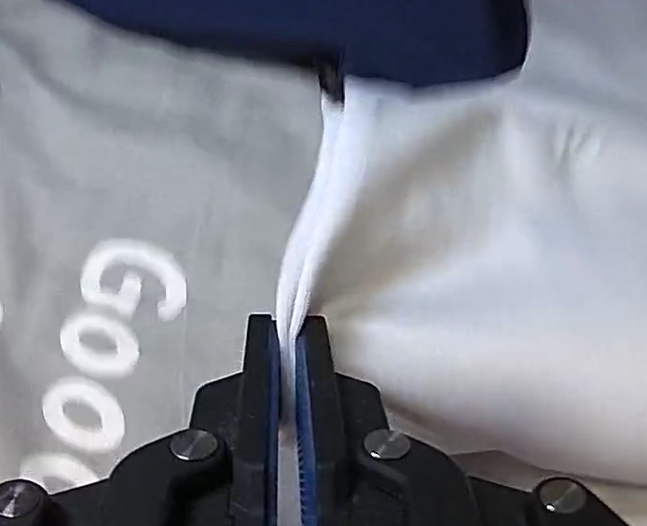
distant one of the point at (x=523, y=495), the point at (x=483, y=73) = the point at (x=483, y=73)
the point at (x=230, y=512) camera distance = 0.07 m
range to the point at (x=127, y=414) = 0.16 m
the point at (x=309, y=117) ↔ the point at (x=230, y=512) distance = 0.18 m
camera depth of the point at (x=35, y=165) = 0.21 m
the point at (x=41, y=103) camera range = 0.22 m
